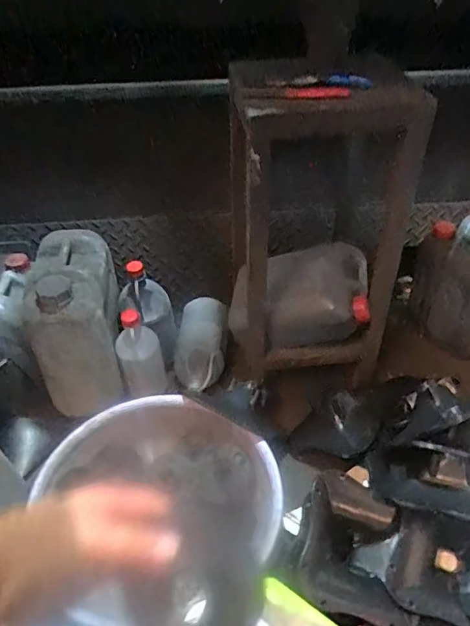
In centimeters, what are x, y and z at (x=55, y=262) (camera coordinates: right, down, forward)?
(-32.1, -9.1, 90.3)

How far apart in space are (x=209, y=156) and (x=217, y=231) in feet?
0.71

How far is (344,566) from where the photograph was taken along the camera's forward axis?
768 millimetres

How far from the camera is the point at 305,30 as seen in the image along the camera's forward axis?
0.71 metres

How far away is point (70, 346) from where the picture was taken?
87.1 centimetres

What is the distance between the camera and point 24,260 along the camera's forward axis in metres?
1.00

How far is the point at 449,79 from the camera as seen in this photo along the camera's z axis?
975 mm

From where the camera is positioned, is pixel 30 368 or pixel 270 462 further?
pixel 30 368

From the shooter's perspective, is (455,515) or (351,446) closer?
(455,515)

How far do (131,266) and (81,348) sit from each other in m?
0.19

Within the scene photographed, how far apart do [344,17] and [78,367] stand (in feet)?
2.31

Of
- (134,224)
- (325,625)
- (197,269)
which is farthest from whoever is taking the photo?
(197,269)

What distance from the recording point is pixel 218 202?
1045 mm

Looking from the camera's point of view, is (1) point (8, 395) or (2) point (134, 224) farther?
(2) point (134, 224)

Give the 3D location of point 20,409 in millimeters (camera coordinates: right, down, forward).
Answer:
(-412, 186, 965)

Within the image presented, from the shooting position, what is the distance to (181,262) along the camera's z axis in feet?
3.96

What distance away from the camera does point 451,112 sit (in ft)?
3.36

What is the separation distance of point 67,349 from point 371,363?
582 millimetres

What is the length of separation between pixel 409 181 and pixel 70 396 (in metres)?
0.72

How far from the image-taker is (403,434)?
847mm

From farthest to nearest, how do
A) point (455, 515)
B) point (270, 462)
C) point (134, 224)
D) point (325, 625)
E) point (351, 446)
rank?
point (134, 224) → point (351, 446) → point (270, 462) → point (455, 515) → point (325, 625)

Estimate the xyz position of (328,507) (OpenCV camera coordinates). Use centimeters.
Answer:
(14.6, 30.3, 78.4)

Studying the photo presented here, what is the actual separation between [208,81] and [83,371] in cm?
58.0
